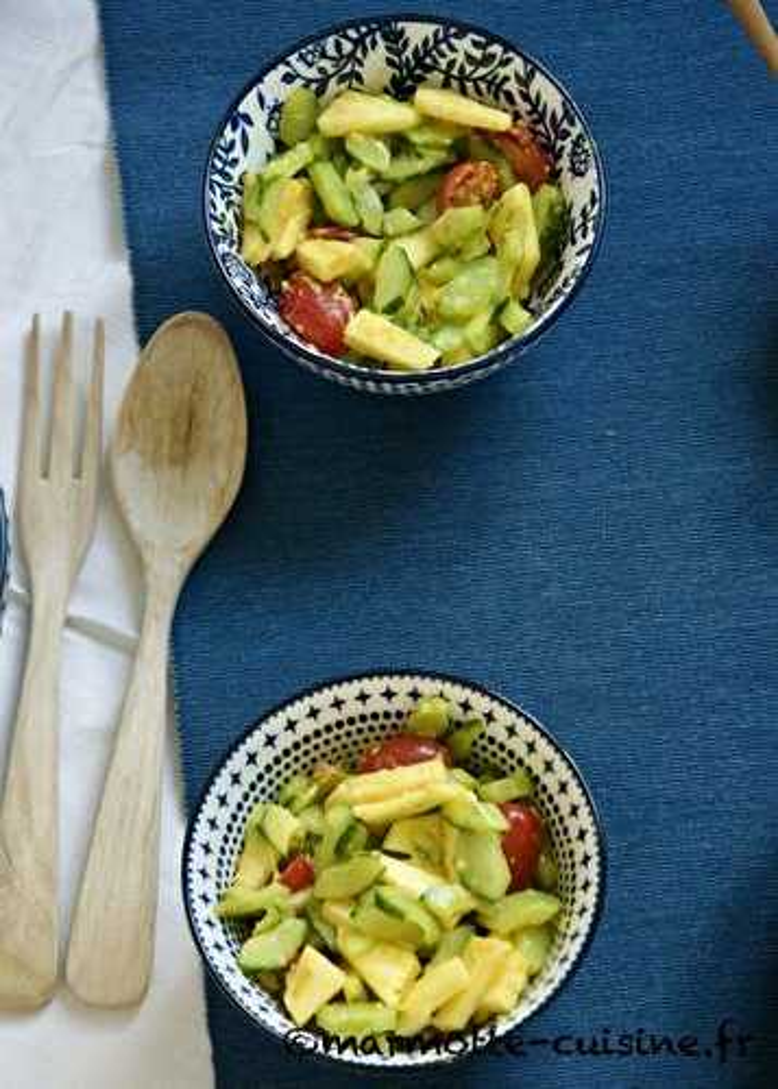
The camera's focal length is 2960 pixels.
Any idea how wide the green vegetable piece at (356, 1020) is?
1.1 cm.
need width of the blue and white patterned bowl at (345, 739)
14.0 cm.
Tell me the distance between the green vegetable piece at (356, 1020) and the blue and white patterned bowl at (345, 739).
10.7 cm.
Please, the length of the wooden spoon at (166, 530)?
25.3 cm.
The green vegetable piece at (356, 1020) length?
2.6 cm.
